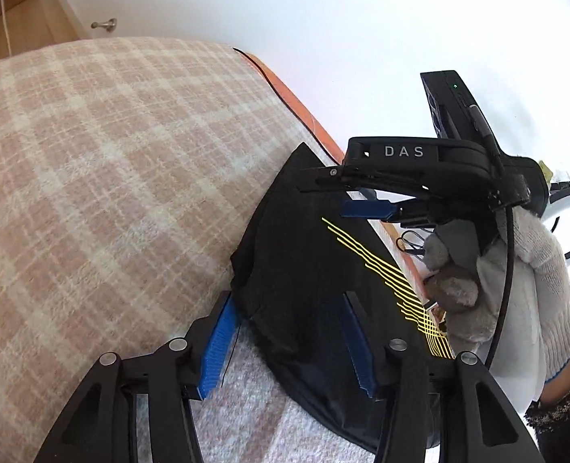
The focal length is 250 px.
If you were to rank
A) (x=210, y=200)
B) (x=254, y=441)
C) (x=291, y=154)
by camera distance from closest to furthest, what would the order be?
(x=254, y=441), (x=210, y=200), (x=291, y=154)

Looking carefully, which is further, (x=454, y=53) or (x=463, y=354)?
(x=454, y=53)

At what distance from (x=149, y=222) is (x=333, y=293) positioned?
0.461 feet

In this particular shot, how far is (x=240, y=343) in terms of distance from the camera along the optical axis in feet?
0.38

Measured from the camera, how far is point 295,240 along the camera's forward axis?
0.18m

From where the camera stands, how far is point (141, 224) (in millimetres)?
106

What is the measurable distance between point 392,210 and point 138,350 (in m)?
0.21

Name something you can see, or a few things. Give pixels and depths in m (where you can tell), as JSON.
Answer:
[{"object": "white wall", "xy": [334, 26], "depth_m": 0.324}, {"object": "pink-and-cream checked blanket", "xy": [104, 191], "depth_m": 0.096}, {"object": "white knit glove", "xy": [536, 280]}]

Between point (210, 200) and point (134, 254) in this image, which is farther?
point (210, 200)

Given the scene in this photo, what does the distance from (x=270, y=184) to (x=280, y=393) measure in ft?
0.51

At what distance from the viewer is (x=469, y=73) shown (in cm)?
28.4

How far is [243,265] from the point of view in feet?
0.45

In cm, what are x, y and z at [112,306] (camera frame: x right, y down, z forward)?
(-7.0, 3.0, 8.0)

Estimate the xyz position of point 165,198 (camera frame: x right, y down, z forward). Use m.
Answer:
(-0.064, -0.018, 0.124)

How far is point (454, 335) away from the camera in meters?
0.12

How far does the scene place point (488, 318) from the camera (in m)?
0.11

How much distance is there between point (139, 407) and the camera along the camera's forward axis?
66 millimetres

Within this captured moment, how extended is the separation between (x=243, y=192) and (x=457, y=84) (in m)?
0.18
